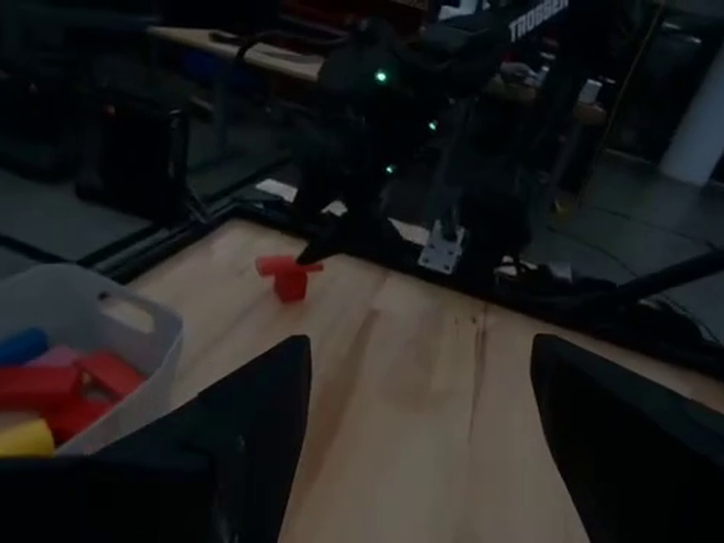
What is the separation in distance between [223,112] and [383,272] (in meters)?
3.12

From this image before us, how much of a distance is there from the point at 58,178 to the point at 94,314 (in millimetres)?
2647

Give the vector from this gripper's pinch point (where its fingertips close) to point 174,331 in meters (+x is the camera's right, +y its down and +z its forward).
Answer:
(-0.159, 0.026, 0.272)

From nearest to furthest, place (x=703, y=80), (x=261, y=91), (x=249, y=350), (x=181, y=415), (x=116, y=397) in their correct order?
(x=181, y=415)
(x=116, y=397)
(x=249, y=350)
(x=261, y=91)
(x=703, y=80)

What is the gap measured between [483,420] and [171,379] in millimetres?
287

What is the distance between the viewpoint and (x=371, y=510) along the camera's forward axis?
1.180ft

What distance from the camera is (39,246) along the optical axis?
2079mm

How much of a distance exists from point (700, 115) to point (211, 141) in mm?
4642

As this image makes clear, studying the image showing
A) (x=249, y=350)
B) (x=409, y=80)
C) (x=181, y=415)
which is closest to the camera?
(x=181, y=415)

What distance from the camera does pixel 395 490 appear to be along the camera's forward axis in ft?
1.25

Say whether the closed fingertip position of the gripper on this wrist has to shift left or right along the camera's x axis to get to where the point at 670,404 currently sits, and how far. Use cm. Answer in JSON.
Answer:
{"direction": "right", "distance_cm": 3.2}

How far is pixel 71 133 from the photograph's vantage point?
98.54 inches

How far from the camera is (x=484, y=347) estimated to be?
0.58 m

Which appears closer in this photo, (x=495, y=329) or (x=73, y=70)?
(x=495, y=329)

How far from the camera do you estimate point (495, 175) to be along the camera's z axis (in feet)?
2.05

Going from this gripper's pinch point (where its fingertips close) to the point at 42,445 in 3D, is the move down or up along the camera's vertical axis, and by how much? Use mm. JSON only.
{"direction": "down", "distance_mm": 93}

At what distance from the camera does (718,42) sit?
14.724 ft

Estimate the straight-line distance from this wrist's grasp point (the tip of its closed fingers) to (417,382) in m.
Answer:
0.40

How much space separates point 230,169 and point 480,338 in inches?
114.86

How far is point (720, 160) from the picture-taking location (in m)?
4.87

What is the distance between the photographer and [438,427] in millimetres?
449

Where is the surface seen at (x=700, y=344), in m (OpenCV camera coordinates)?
(0.482, 0.104, 0.670)

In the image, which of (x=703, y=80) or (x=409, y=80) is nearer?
(x=409, y=80)

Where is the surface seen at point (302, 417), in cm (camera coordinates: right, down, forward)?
(-1.2, 2.9, 9.9)

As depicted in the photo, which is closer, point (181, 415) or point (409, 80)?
point (181, 415)

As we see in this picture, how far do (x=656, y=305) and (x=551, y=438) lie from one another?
749mm

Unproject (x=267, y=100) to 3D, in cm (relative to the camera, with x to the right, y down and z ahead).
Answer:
(-81.3, -148.1, 426.3)
